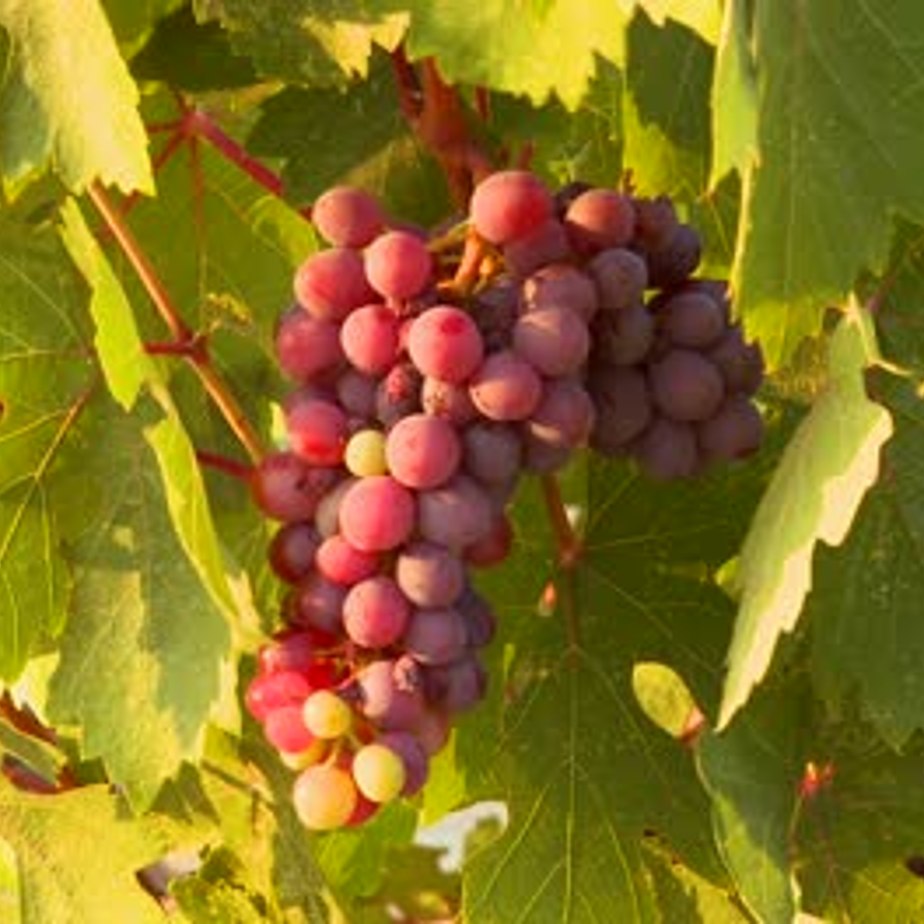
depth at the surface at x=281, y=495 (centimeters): 96.1
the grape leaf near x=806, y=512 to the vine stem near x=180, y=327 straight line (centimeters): 18.0
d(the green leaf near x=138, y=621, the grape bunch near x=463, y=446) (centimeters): 9.8
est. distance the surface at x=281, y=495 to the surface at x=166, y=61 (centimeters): 13.4
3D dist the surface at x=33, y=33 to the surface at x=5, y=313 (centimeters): 7.5
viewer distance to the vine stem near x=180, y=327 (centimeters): 101.2
